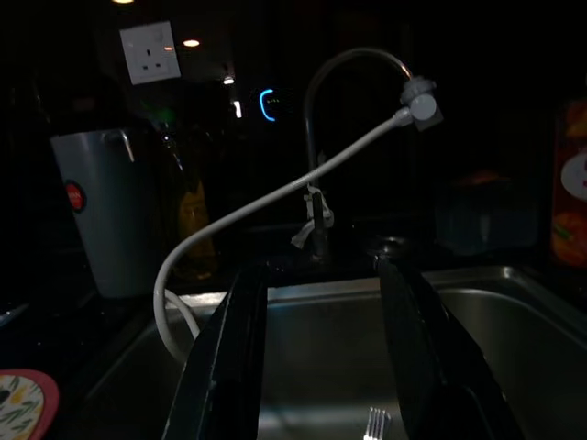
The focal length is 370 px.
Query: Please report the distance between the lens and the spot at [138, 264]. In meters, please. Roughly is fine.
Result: approximately 0.51 meters
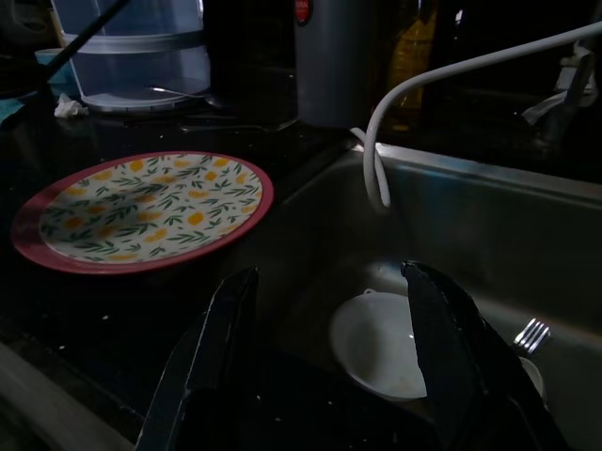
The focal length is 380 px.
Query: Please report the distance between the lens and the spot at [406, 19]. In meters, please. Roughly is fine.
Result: approximately 0.48 meters
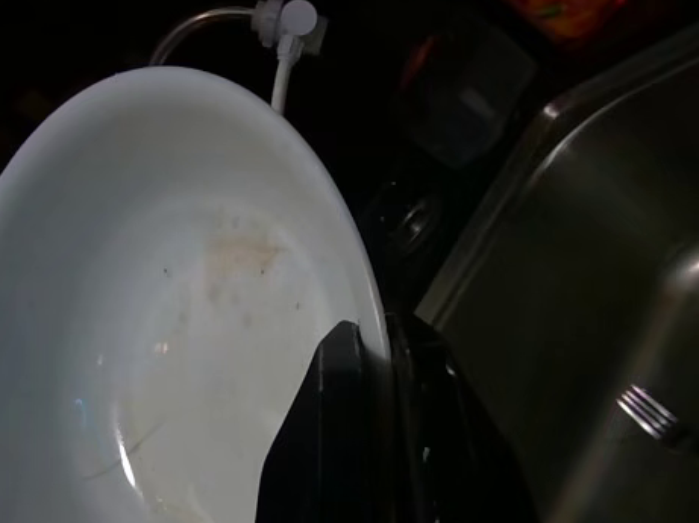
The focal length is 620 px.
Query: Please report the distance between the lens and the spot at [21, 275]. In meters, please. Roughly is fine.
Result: approximately 0.17 meters
